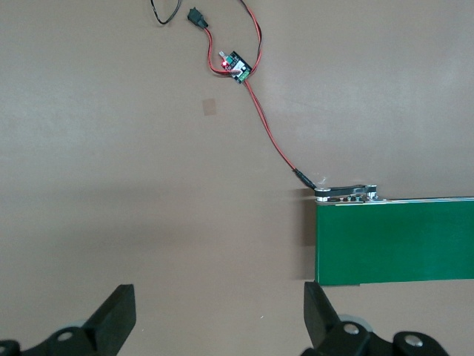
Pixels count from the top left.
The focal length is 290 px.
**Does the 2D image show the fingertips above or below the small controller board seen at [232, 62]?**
below

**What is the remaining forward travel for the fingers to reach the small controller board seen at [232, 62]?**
37.4cm

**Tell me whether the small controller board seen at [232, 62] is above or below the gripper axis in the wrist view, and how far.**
24.4cm up

